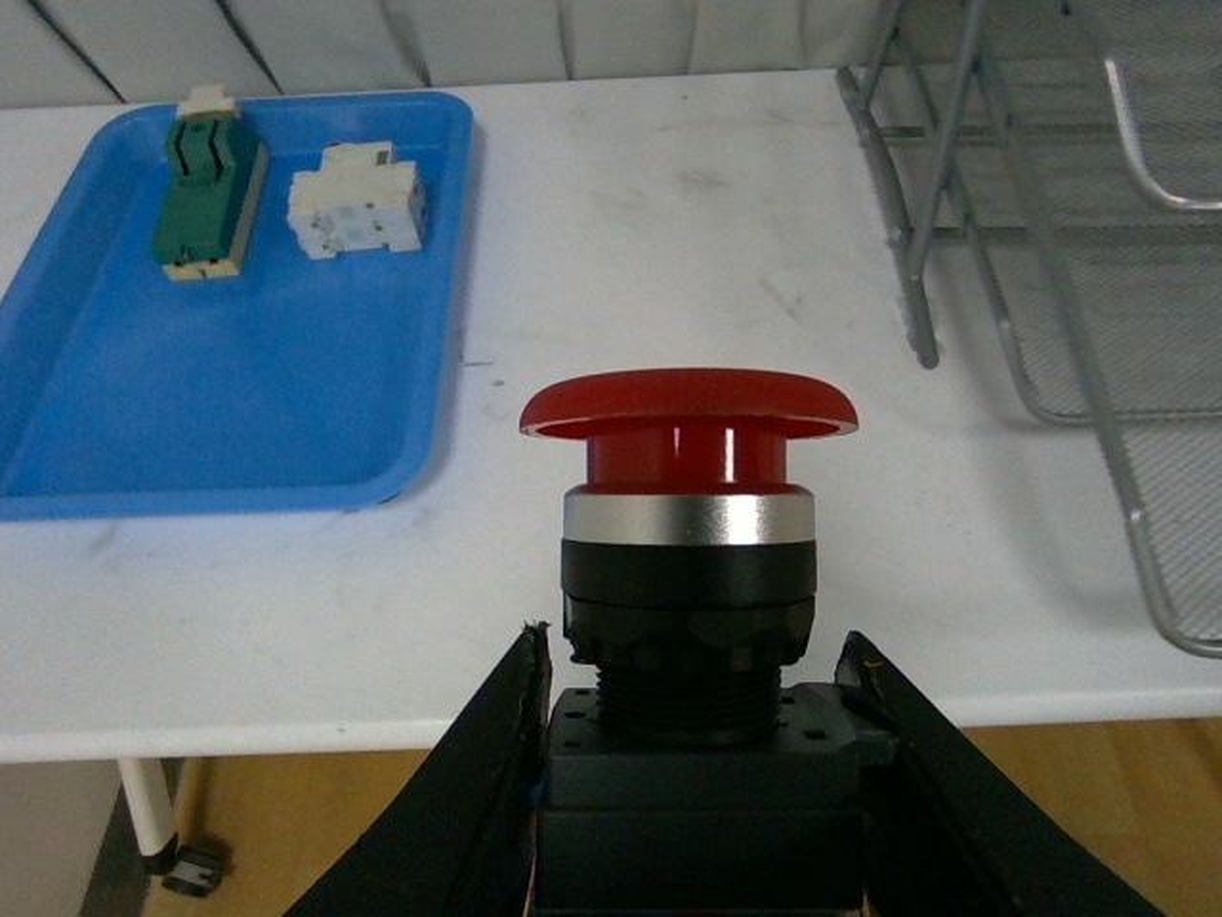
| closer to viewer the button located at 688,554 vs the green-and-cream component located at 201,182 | the button |
